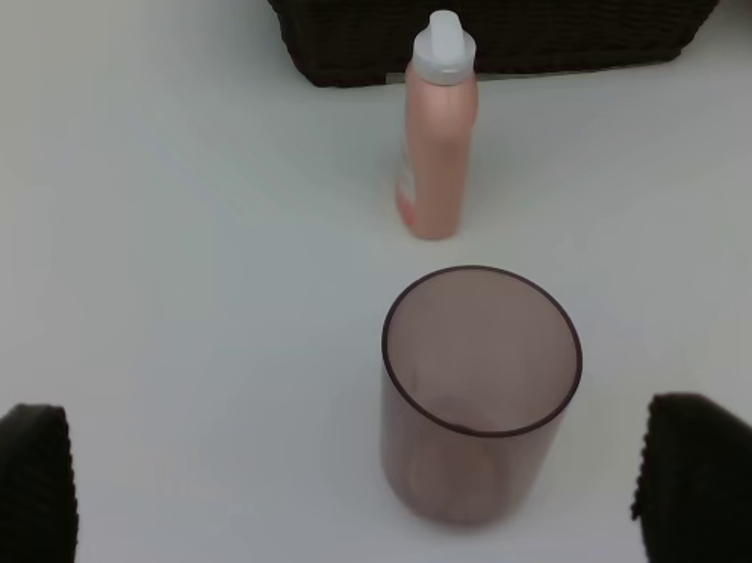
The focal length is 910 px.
- I need to center on the pink bottle. Shift left or right?
A: left
B: right
- B
- What's the approach distance from the fingertips to the cup?
A: 30.8 cm
B: 21.5 cm
- B
- Should the TCP slide left or right to align with the cup?
A: right
B: left
- A
